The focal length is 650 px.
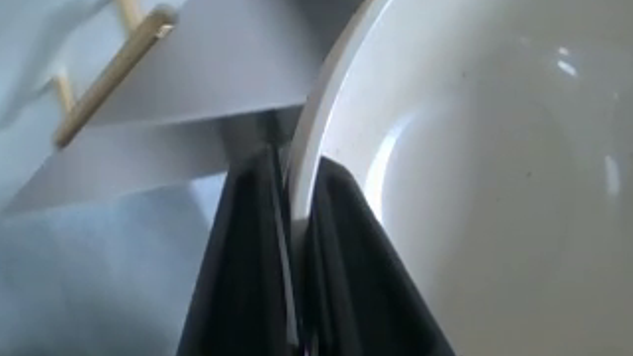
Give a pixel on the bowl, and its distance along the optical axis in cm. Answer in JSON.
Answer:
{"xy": [600, 178], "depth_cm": 17.1}

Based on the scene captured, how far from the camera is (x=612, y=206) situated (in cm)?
17.2

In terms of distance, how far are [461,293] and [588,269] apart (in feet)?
0.113

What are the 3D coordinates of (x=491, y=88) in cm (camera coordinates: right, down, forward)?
(4.1, -2.1, 16.0)

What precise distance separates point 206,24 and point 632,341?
0.542 meters

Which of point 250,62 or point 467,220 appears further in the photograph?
point 250,62

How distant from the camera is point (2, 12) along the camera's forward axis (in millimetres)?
210

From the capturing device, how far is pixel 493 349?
6.48 inches

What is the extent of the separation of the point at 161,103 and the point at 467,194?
457mm

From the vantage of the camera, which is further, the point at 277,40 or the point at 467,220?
the point at 277,40

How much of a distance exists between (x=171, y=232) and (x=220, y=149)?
0.153 meters

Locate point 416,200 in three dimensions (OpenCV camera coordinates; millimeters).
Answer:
(23, 6, 158)

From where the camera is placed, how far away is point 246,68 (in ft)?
2.146

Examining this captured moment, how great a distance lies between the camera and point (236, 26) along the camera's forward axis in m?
0.661

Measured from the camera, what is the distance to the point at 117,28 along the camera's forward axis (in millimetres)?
269

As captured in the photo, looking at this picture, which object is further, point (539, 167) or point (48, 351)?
point (48, 351)

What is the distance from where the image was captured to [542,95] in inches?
6.43

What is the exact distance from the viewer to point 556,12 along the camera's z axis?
15.2 centimetres
